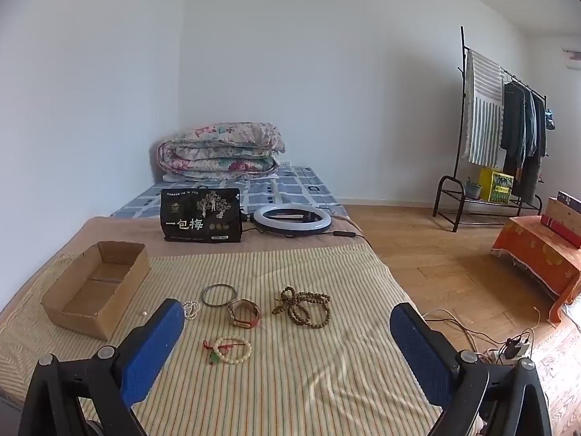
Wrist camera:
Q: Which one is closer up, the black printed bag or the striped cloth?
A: The striped cloth
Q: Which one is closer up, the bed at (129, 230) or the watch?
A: The watch
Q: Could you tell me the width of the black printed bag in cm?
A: 15.5 cm
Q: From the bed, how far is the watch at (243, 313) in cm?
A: 54.5 cm
